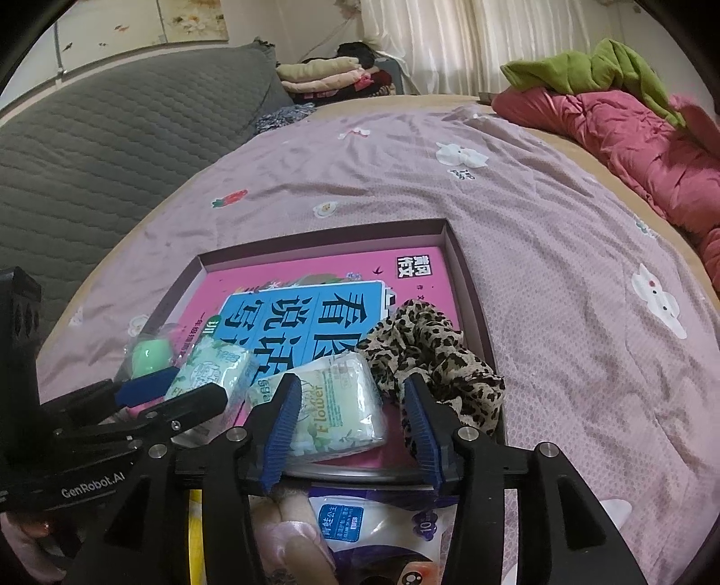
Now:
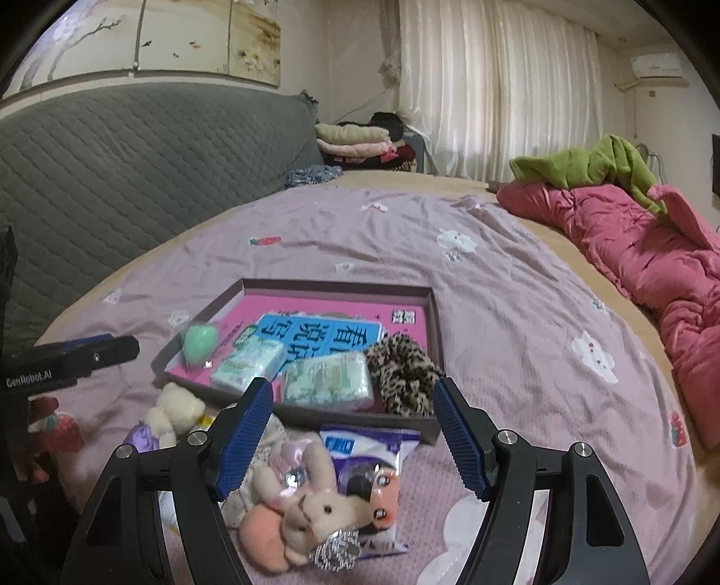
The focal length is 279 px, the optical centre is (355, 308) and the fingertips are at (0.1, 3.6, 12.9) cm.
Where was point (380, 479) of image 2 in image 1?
[408, 578]
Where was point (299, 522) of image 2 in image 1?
out of view
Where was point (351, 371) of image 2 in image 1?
[341, 394]
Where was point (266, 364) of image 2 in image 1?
[231, 382]
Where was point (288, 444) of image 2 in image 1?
[266, 533]
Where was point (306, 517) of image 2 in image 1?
out of view
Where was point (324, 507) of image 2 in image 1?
out of view
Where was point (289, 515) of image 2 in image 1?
out of view
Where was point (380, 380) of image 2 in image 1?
[395, 395]
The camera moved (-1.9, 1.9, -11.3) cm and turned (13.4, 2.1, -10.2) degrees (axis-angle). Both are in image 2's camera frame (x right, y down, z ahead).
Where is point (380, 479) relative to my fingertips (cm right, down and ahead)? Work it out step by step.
Match in image 1: (408, 578)
Lens distortion: too large to triangulate
Depth by eye ≈ 15.8 cm
Right of the camera ≈ 1.7 cm
Down from the camera ≈ 11.3 cm
From the fingertips = (right, down, depth) − fingertips = (1.7, 11.3, 15.8) − (0.1, 3.6, 12.9) = (1.6, 7.7, 2.9) cm
Would the fingertips close on that exact spot? no
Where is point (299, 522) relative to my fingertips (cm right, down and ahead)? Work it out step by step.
Match in image 1: out of view, so can't triangulate
Depth by eye ≈ 11.8 cm
Right of the camera ≈ -3.1 cm
Down from the camera ≈ 11.8 cm
From the fingertips = (right, down, depth) − fingertips = (-3.1, 11.8, 11.8) − (0.1, 3.6, 12.9) = (-3.2, 8.2, -1.1) cm
Would the fingertips close on that exact spot? no
